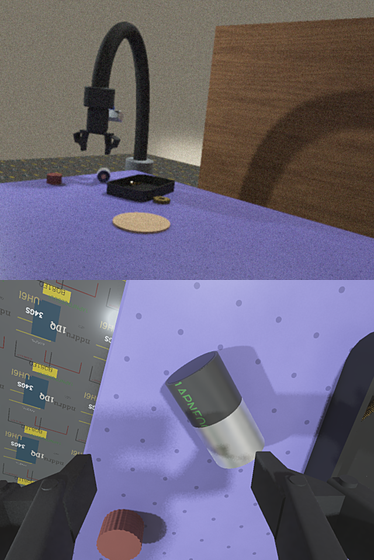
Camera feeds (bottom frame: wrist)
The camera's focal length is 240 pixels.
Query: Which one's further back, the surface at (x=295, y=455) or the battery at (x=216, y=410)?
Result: The surface at (x=295, y=455) is the more distant one.
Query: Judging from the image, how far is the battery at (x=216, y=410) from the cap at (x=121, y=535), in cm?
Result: That's roughly 11.8 cm.
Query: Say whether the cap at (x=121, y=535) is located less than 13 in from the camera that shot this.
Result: Yes.
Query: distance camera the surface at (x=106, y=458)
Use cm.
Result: It's about 17.1 cm away.
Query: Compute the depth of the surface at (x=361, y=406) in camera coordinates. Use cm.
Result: I'd estimate 14.0 cm.
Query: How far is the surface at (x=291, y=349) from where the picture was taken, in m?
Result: Somewhere near 0.149 m.
